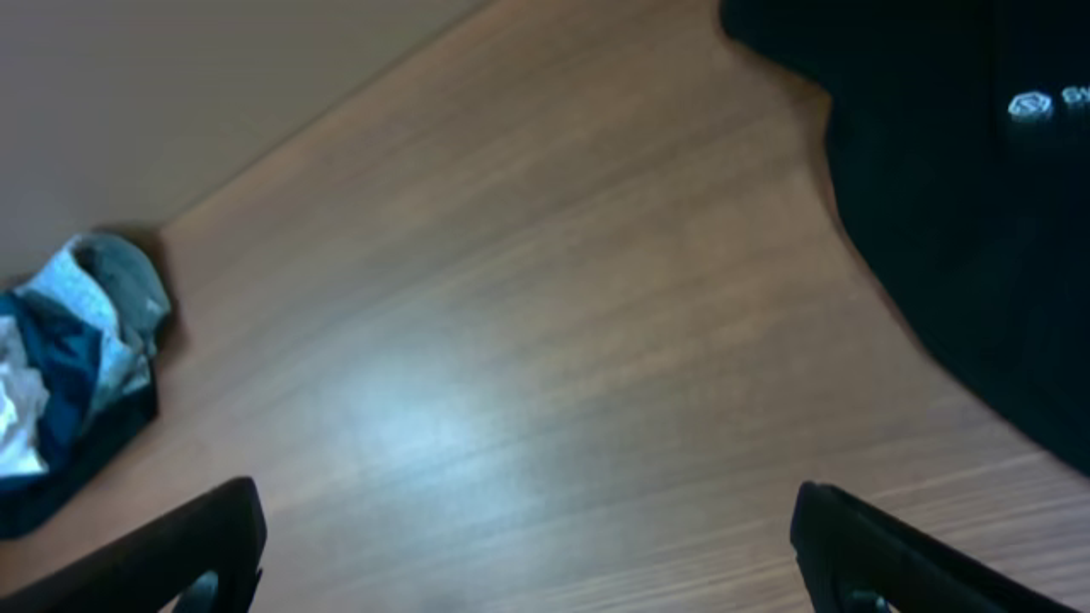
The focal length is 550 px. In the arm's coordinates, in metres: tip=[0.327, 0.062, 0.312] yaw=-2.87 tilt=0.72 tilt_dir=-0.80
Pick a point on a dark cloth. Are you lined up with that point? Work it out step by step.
Dark cloth: at (959, 179)
Going straight down, the gripper lands at: (718, 435)
Offset right in the image: about 0.157 m
Offset up in the image: about 0.162 m
Image right, in the arm's axes = (cos(yaw), sin(yaw)) = (cos(-2.87), sin(-2.87)) = (-0.963, -0.268)
Image up, in the arm's axes = (-sin(yaw), cos(yaw)) = (0.268, -0.963)
Move = offset right * image right + offset up * image up = 0.157 * (-0.963, -0.268) + 0.162 * (0.268, -0.963) = (-0.108, -0.198) m
Goal = tip + move = (0.327, 0.062) + (-0.108, -0.198) = (0.219, -0.136) m
Distance to move = sqrt((-0.108)^2 + (-0.198)^2) = 0.226 m
Lined up (within 0.02 m)? 0.226 >= 0.02, so no
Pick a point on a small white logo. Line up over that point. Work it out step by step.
Small white logo: at (1031, 104)
Going straight down, the gripper lands at: (718, 435)
Offset right in the image: about 0.196 m
Offset up in the image: about 0.202 m
Image right, in the arm's axes = (cos(yaw), sin(yaw)) = (cos(-2.87), sin(-2.87)) = (-0.963, -0.268)
Image up, in the arm's axes = (-sin(yaw), cos(yaw)) = (0.268, -0.963)
Move = offset right * image right + offset up * image up = 0.196 * (-0.963, -0.268) + 0.202 * (0.268, -0.963) = (-0.135, -0.247) m
Goal = tip + move = (0.327, 0.062) + (-0.135, -0.247) = (0.192, -0.185) m
Distance to move = sqrt((-0.135)^2 + (-0.247)^2) = 0.281 m
Lined up before moving (within 0.02 m)? 0.281 >= 0.02, so no
